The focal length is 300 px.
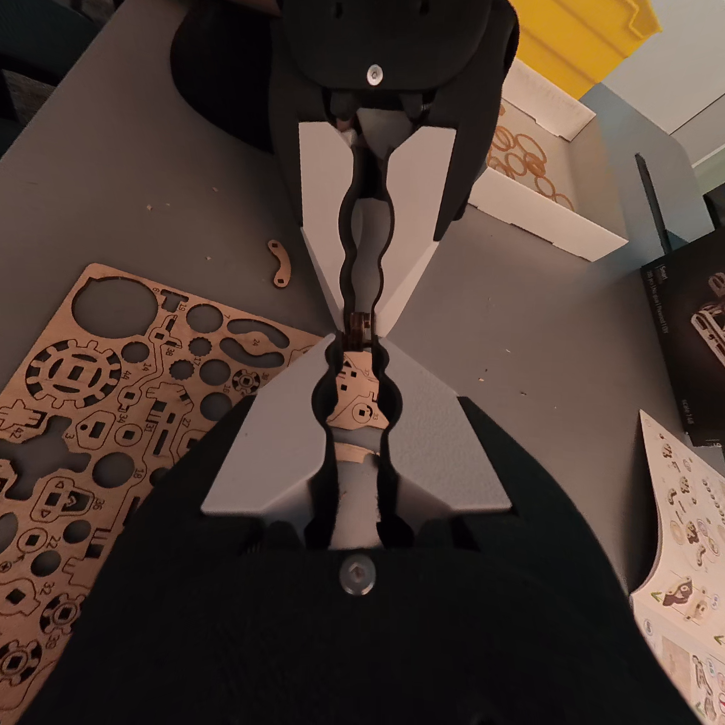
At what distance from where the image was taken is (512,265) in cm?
26.4

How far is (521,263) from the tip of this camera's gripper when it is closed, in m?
0.199

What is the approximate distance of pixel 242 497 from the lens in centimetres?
6.6

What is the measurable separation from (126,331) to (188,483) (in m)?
0.107

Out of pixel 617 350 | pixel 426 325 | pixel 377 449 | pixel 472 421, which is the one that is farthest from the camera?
pixel 617 350

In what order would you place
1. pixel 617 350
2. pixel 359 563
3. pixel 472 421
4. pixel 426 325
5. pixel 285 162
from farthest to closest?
pixel 617 350
pixel 426 325
pixel 285 162
pixel 472 421
pixel 359 563

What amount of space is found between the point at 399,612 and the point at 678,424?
382 mm

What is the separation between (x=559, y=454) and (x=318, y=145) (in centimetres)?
24.3

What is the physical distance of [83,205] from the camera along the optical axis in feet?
0.486

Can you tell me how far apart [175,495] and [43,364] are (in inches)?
4.21

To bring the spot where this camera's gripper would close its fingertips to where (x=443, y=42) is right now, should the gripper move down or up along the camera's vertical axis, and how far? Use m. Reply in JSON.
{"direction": "up", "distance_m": 0.098}

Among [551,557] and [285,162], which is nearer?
[551,557]

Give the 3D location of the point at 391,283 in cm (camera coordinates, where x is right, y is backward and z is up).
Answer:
(1.4, -14.7, 3.8)

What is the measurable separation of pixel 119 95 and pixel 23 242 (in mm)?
106

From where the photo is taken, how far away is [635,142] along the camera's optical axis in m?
0.471

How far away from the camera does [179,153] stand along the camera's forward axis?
0.176 metres

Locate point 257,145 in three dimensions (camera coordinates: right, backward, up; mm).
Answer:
(-68, -196, 140)

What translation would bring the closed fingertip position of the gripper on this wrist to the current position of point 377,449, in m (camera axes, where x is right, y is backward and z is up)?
(0.010, -0.015, -0.061)

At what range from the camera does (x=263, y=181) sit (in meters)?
0.192

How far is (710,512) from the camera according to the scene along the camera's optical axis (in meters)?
0.249

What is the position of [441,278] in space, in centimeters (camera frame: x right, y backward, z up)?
(5.9, -22.7, 6.2)

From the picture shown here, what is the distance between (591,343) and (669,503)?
0.133 m

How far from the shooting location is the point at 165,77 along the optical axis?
18.7 centimetres

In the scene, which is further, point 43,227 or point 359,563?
point 43,227

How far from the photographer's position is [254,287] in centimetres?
16.9

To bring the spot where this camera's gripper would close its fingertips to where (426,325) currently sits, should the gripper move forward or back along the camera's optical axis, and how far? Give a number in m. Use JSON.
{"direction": "forward", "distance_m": 0.055}

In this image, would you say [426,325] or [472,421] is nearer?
[472,421]
